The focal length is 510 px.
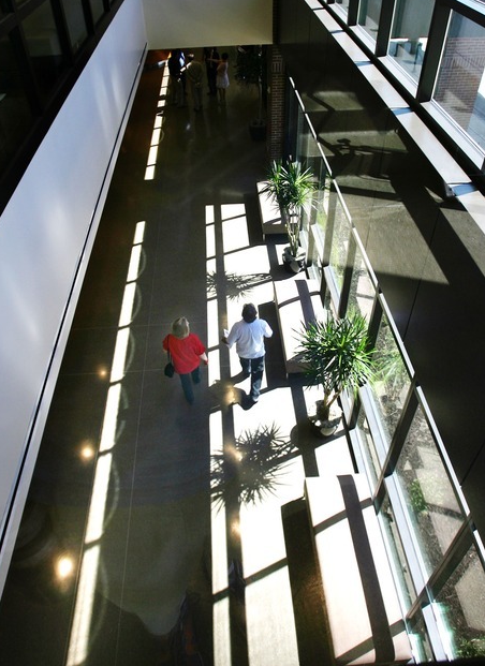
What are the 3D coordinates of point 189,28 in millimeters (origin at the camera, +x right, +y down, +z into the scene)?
(-1036, -5938, 9986)

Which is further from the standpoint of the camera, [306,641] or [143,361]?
[143,361]

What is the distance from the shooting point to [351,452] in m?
6.03

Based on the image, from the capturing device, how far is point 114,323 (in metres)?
7.88

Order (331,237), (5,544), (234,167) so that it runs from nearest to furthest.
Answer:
(5,544), (331,237), (234,167)

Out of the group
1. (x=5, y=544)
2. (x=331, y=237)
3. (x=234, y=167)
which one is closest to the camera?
(x=5, y=544)

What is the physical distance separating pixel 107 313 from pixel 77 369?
123 cm

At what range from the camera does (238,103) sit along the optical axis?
51.1 ft

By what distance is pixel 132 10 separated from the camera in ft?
27.4

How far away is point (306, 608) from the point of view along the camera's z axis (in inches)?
188

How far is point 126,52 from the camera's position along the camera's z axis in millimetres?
7409

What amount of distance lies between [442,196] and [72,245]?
9.42ft

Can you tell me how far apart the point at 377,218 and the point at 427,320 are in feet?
4.81

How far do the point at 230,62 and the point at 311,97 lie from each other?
1336cm

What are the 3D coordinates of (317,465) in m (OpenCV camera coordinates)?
(0.85, 1.52, 5.90)

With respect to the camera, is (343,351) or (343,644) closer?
(343,644)

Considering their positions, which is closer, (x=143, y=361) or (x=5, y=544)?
(x=5, y=544)

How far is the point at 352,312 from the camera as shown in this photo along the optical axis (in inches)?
247

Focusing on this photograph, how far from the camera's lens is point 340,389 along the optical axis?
18.4 ft

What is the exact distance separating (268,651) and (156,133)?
12.8m

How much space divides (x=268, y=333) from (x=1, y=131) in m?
3.73

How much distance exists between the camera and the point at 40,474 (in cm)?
589

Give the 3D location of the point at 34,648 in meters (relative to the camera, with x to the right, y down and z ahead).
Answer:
(-1.86, 2.83, 4.62)
